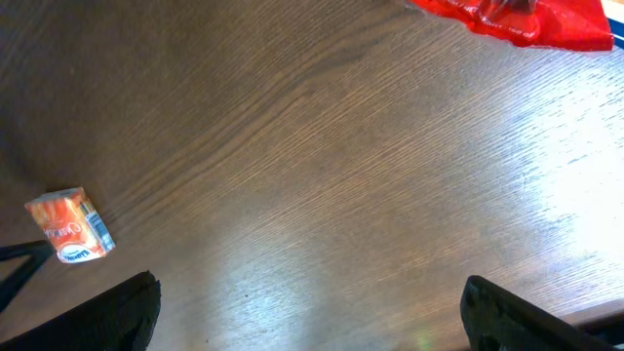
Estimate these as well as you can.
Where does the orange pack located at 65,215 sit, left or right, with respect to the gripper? left
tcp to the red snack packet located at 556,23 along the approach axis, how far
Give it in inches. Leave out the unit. 3.2
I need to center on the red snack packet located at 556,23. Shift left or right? right
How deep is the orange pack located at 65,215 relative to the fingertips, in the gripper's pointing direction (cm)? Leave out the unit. 19.0
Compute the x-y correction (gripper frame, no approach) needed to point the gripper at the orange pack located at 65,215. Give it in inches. 9.5 left, then 3.7 down
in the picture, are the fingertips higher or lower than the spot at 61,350 higher
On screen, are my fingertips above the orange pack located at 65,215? no
